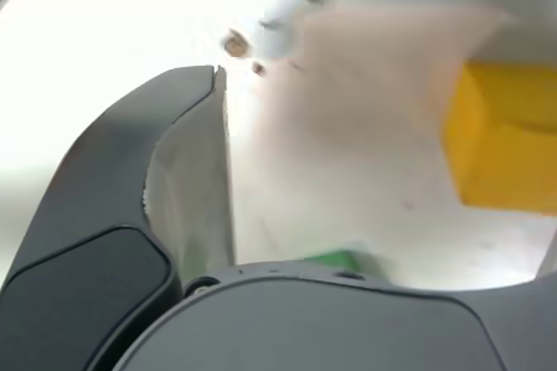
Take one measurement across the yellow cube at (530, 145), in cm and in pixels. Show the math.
True size ≈ 5.5 cm
Opposite edges: (523, 209), (539, 65)
Size in the image = √((539 - 523)² + (209 - 65)²) = 145 px
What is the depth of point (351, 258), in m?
0.267
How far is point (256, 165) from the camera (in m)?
0.237
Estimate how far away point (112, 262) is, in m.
0.069
